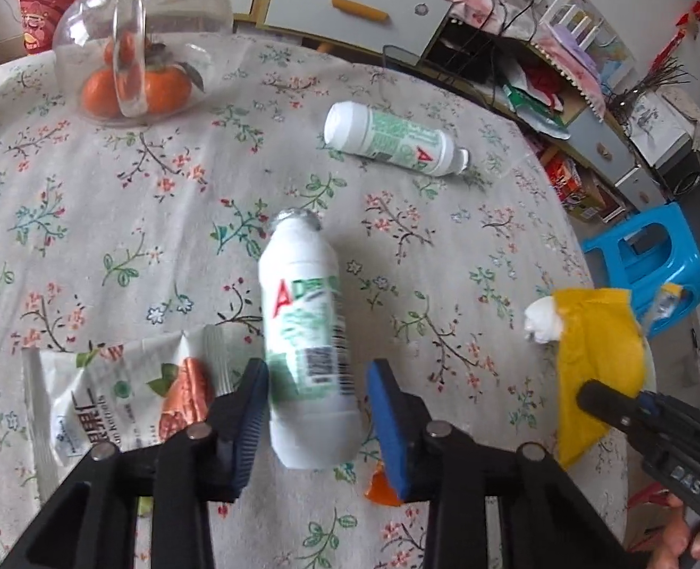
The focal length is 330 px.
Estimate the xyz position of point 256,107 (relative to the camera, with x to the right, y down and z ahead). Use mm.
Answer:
(-66, -132, 210)

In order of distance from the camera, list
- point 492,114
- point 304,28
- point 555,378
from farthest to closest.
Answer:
point 304,28, point 492,114, point 555,378

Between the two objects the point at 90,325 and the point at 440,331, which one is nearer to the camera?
the point at 90,325

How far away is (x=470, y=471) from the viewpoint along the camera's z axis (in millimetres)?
63

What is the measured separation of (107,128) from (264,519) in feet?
0.819

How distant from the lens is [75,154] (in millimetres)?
141

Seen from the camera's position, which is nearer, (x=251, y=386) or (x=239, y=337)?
(x=251, y=386)

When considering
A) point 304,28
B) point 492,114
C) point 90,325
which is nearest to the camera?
point 90,325

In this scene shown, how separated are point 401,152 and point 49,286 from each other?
23.3cm

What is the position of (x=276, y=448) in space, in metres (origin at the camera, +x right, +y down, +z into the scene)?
(-0.027, 0.062, 0.111)

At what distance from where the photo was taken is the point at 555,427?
200mm

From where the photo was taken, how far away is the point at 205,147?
178 mm

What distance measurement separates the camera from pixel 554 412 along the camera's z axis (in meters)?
0.205

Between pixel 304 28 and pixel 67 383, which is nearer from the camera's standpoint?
pixel 67 383

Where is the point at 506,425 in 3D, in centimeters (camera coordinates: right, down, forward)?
(10.6, 9.1, 18.4)

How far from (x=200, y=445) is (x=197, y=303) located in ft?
0.286

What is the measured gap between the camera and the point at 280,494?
0.122 meters

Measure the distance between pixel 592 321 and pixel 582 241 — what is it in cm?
116.9

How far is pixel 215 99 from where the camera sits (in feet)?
0.648

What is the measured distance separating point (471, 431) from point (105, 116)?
30.9 cm

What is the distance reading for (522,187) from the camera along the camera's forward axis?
313 mm

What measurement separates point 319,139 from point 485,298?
165 millimetres

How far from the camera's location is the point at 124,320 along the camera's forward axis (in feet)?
0.406
